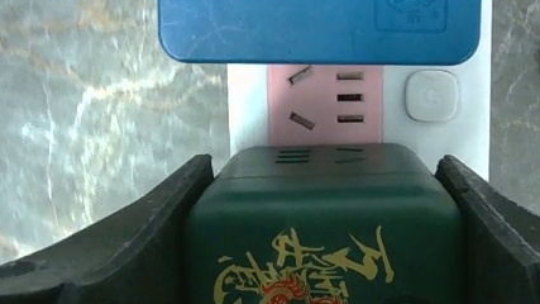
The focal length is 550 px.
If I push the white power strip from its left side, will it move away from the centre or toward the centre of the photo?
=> Away from the centre.
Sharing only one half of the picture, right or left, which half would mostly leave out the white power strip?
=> Left.
